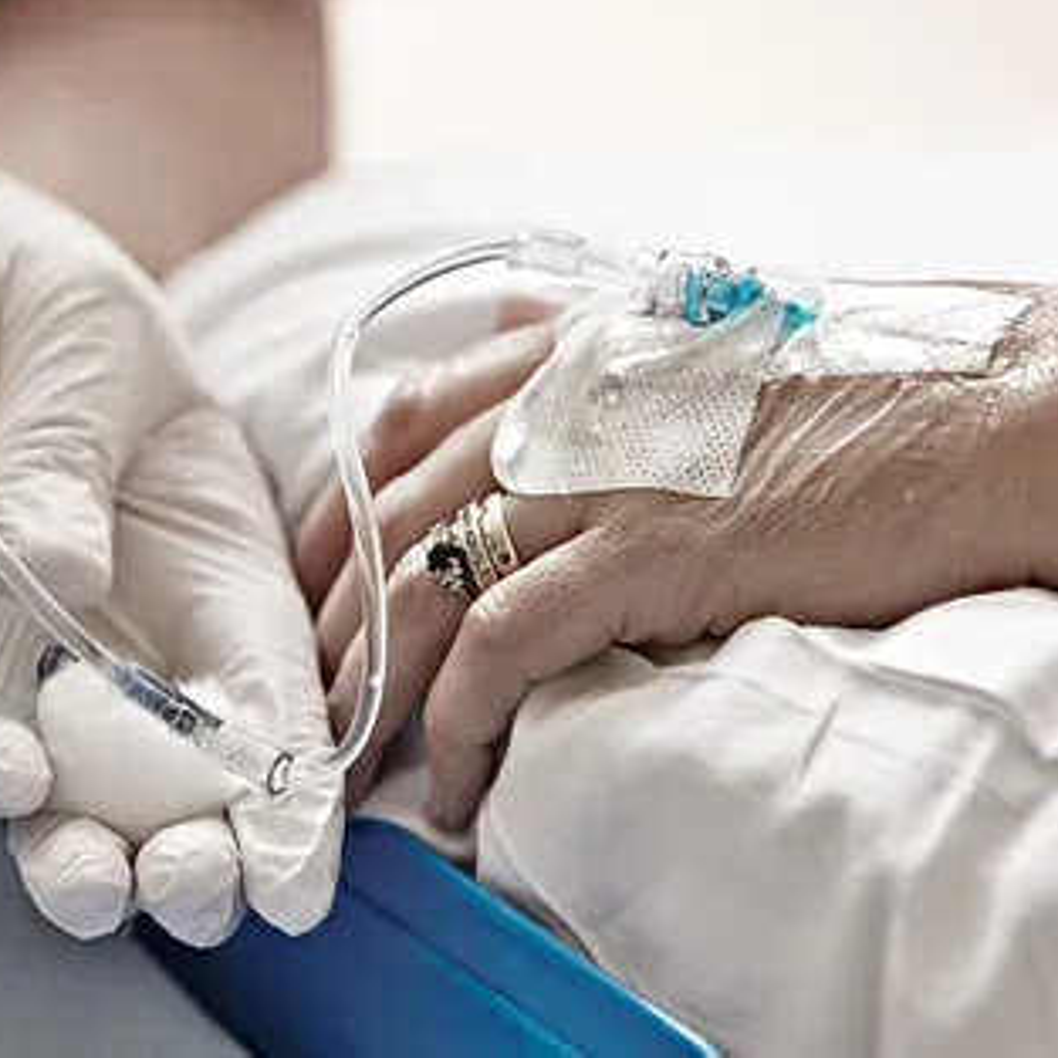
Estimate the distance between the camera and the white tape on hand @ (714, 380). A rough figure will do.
~0.50 m.
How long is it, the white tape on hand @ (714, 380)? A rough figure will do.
~0.09 m.
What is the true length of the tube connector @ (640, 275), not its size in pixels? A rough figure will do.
~0.04 m.
